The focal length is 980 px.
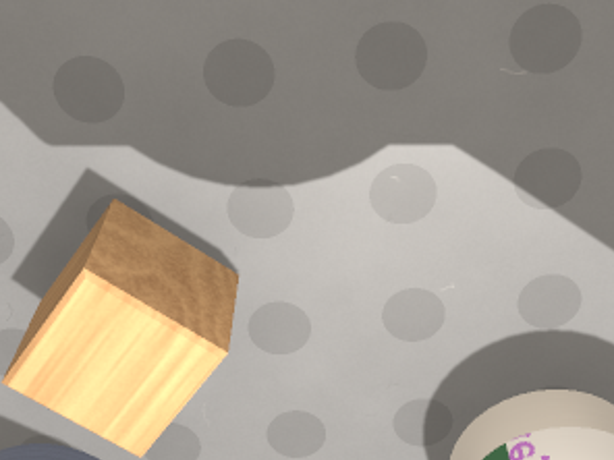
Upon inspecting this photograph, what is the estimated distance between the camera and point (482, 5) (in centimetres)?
20.5

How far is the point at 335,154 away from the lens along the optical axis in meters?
0.221

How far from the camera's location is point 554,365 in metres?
0.248

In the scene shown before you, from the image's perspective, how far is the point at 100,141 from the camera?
0.220 meters

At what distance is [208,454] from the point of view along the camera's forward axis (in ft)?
0.860

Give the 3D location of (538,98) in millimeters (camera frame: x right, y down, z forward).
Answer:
(51, -29, 215)

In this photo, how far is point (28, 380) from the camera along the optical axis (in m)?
0.208

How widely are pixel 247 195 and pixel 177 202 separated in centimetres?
1.7

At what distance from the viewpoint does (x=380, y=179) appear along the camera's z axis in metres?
0.224

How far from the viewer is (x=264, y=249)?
233 millimetres

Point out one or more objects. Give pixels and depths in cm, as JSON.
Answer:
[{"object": "cube", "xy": [127, 330], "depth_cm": 20.2}]

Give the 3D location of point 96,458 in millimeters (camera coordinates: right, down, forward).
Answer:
(-56, 61, 262)
